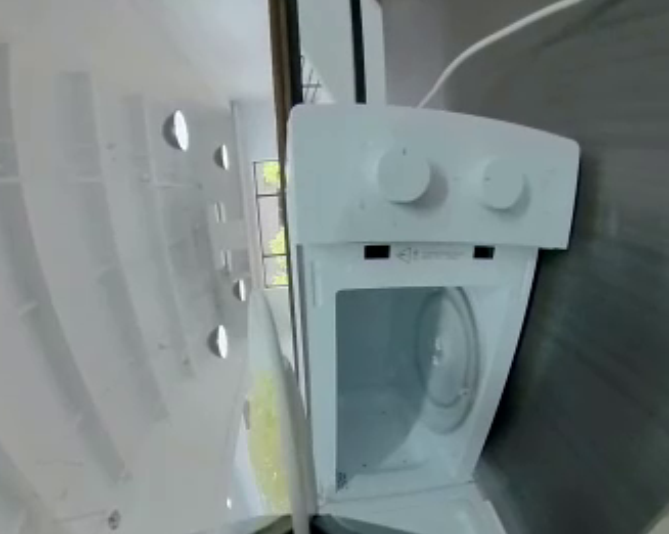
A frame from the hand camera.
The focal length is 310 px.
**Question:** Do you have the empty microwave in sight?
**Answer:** Yep

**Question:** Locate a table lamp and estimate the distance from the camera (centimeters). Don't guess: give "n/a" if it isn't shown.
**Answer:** n/a

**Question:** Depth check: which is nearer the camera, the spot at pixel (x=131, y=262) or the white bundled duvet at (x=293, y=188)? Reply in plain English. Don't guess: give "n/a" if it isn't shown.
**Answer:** n/a

